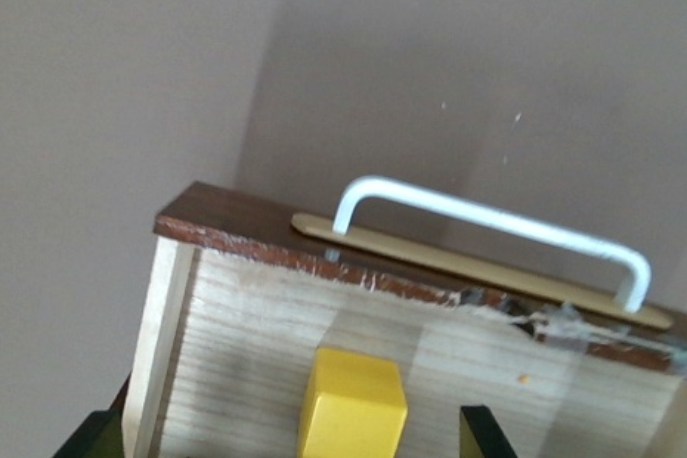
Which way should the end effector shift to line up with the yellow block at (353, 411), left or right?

Right.

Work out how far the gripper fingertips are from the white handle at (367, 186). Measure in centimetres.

14.2 centimetres.

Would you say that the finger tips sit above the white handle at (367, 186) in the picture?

No.

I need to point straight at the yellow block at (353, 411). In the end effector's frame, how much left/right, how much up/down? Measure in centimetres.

2.4 centimetres to the right and 5.9 centimetres down.

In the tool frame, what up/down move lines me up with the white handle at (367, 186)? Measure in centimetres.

5.7 centimetres up.

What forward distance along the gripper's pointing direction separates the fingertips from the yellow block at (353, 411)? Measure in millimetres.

124 millimetres.

